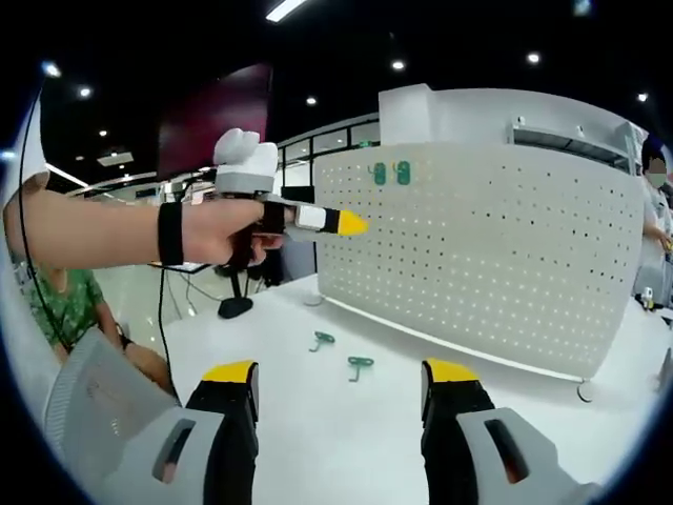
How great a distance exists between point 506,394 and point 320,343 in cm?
35.6

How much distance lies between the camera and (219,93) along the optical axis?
1.715 feet

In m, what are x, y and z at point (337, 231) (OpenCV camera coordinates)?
(-0.003, -0.033, 0.258)

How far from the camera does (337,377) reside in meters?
0.323

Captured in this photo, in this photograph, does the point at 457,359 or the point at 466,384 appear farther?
the point at 457,359

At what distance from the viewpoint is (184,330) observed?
16.21 inches

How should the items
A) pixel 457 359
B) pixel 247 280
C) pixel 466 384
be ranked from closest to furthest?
pixel 466 384, pixel 457 359, pixel 247 280

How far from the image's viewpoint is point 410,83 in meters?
2.245

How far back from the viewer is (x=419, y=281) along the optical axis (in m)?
0.398

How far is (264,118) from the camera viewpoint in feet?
1.752

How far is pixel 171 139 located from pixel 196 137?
16.5 centimetres

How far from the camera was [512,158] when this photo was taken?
23.2cm

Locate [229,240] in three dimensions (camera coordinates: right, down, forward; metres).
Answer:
(-0.113, -0.020, 0.208)

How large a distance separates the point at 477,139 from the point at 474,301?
2.628m

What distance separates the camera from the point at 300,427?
0.226 meters

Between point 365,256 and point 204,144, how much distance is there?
66.2 centimetres

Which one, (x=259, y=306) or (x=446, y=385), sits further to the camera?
(x=259, y=306)
